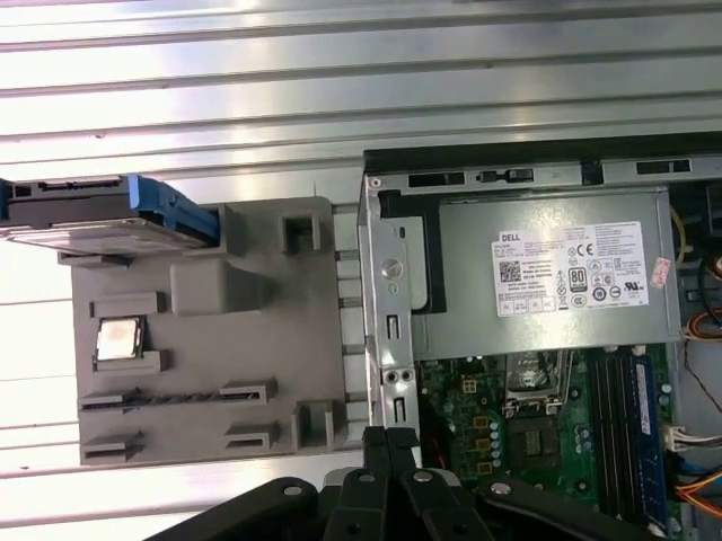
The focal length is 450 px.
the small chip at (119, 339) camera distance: 35 centimetres
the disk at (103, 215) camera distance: 22 centimetres
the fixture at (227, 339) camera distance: 37 centimetres
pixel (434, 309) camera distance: 21 centimetres
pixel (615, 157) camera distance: 22 centimetres
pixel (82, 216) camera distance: 22 centimetres
